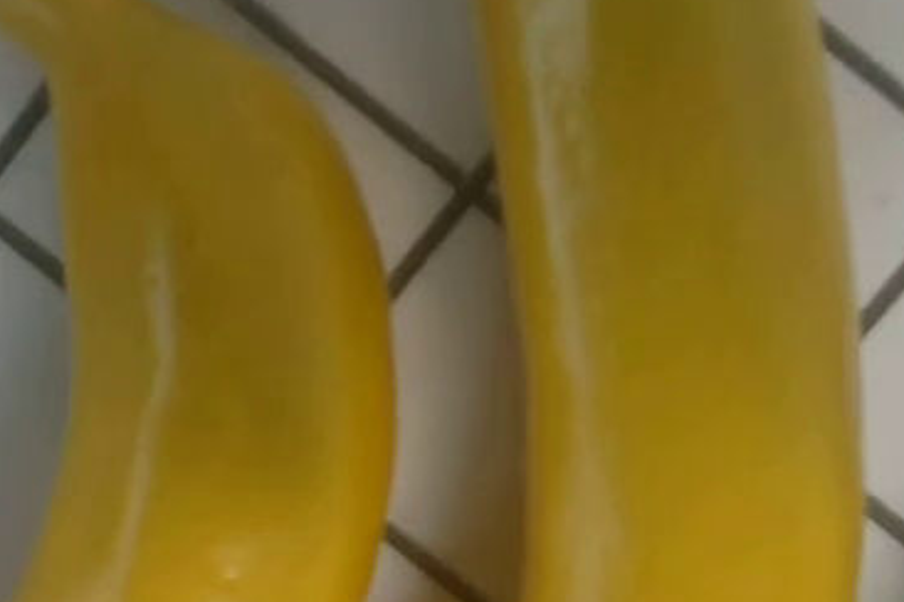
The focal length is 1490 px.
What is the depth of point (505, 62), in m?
0.169
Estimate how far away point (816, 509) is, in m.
0.167
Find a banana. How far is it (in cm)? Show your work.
Position in the image: (643, 3)
Edges: (530, 417), (855, 393)
Size in the image = sqrt((855 - 530)^2 + (417 - 393)^2) = 326 px
Real size: about 3.6 cm
Distance from the camera = focal length * real size / size in the image = 1490 * 3.6 / 326 = 16.5 cm
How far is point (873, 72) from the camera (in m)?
0.200
